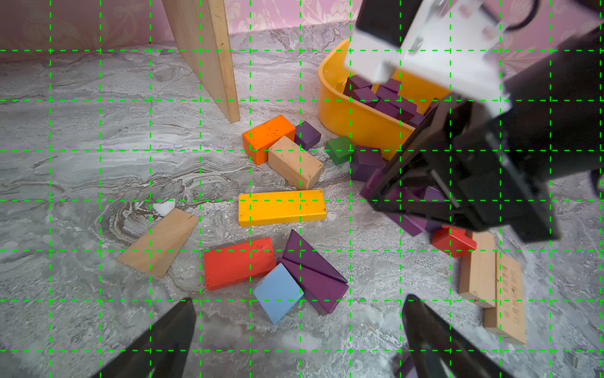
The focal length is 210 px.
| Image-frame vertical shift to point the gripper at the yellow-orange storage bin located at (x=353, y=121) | up |
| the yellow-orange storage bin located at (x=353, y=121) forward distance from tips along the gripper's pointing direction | 20.6 cm |
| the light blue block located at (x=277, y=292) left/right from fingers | 1.7 cm to the left |
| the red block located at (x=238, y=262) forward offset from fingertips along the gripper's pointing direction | 7.7 cm |
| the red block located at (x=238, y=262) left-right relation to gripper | left |
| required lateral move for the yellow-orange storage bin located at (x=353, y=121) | right |
